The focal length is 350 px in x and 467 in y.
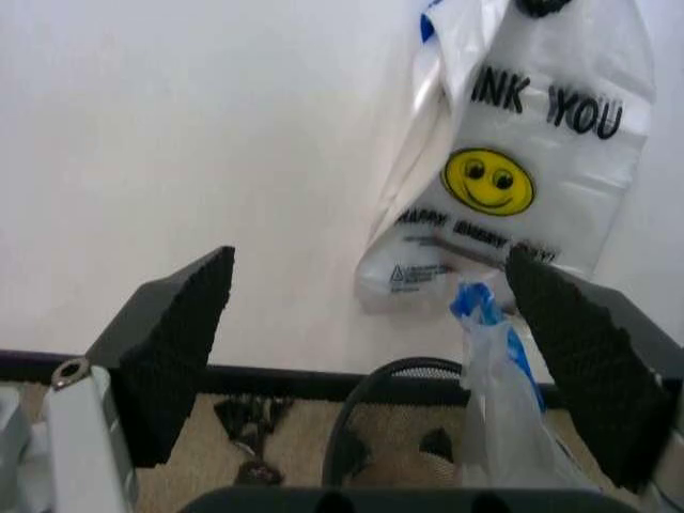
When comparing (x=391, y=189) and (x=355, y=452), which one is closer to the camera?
(x=391, y=189)

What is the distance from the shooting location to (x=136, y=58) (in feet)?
1.26

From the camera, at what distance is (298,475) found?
53.2cm

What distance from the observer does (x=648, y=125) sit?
1.325ft

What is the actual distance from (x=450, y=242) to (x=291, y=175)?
0.755 feet

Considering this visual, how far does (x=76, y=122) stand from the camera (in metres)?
0.41

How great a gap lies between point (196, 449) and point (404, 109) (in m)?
0.48

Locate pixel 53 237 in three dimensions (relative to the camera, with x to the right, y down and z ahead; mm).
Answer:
(-391, -19, 470)

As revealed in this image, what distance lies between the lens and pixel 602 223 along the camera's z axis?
0.44 metres

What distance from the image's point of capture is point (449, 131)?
0.34 metres

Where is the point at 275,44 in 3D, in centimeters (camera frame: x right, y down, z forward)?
(-7.3, -17.8, 38.7)

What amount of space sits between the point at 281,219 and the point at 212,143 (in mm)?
113

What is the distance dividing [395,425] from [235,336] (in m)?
0.30

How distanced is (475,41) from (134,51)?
0.36m

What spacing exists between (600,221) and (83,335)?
75.1 centimetres

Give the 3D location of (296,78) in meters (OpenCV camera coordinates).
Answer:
(-0.051, -0.155, 0.403)

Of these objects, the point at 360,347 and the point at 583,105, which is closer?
the point at 583,105

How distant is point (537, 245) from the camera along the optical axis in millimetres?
459

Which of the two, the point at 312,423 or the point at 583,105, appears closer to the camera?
the point at 583,105

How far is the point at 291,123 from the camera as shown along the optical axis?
0.42 m

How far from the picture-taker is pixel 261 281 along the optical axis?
1.692ft
